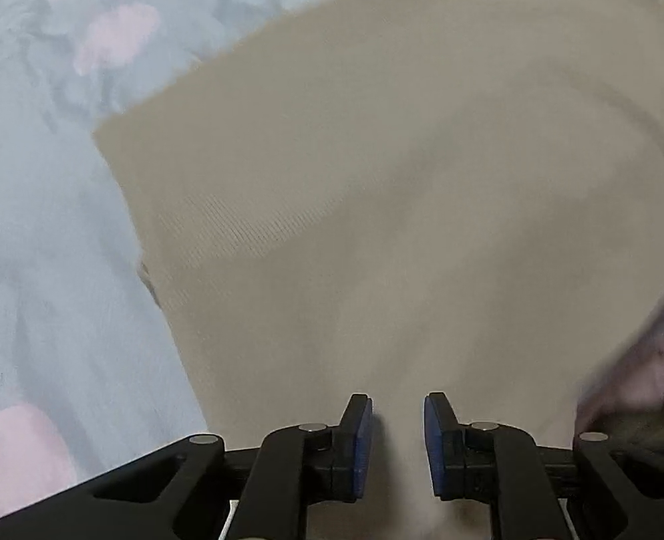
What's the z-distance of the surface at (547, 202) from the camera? 0.202 meters
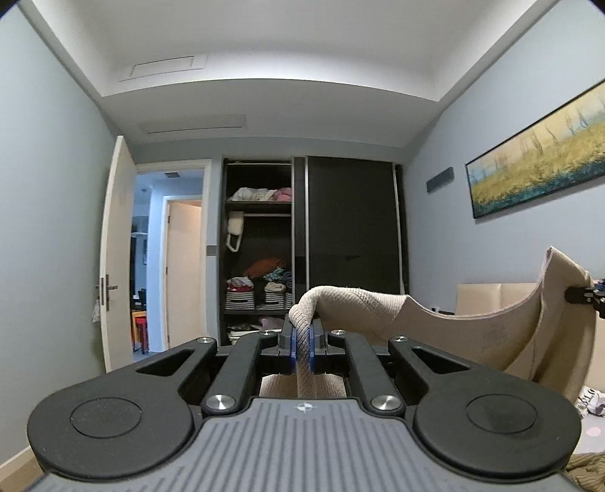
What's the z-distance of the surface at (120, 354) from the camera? 1.857 meters
